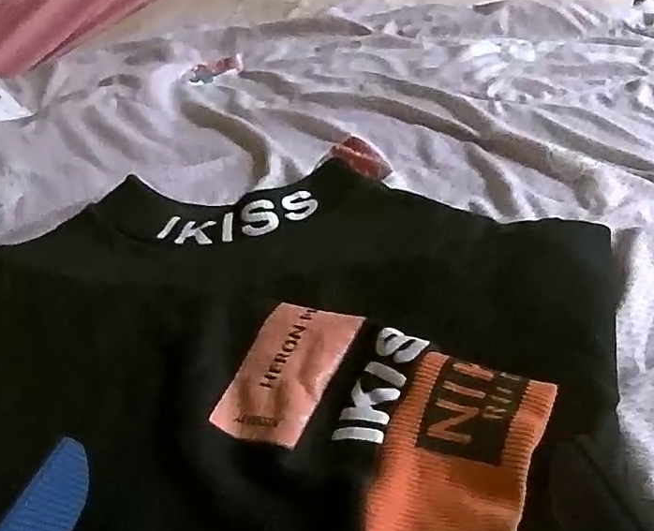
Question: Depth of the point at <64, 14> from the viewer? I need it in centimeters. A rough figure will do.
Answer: 84 centimeters

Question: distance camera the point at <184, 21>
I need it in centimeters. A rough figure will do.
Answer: 82 centimeters

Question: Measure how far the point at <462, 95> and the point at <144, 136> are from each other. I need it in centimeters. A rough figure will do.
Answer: 26 centimeters

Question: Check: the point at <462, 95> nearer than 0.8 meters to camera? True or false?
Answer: true

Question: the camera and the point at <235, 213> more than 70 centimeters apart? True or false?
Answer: false

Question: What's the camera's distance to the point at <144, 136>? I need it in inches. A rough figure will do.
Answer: 18 inches

